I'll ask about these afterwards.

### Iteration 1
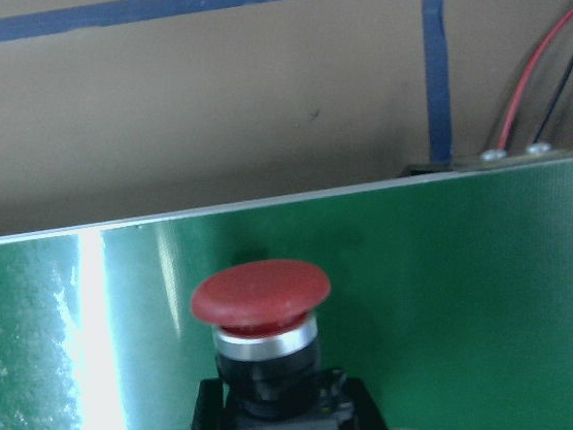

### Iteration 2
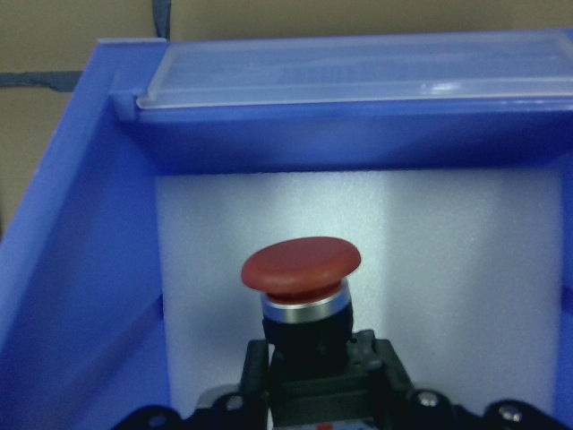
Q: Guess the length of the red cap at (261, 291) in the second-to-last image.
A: 43mm.
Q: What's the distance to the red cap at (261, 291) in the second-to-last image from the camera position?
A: 143mm.
